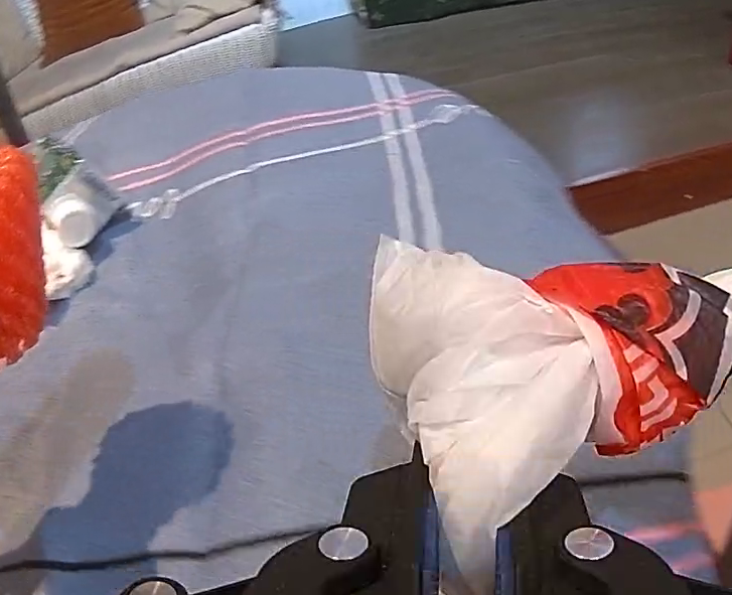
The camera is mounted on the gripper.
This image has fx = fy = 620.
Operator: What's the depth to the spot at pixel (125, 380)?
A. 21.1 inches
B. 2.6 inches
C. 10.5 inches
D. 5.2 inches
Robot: C
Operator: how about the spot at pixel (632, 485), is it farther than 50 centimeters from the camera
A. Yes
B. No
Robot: B
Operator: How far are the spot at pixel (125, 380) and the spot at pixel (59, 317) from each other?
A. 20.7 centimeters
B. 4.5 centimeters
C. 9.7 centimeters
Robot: C
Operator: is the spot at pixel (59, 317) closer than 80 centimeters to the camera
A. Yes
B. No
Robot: A
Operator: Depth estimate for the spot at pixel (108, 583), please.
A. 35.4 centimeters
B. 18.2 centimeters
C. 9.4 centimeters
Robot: B
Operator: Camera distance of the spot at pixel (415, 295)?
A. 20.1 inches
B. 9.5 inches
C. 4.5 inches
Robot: C
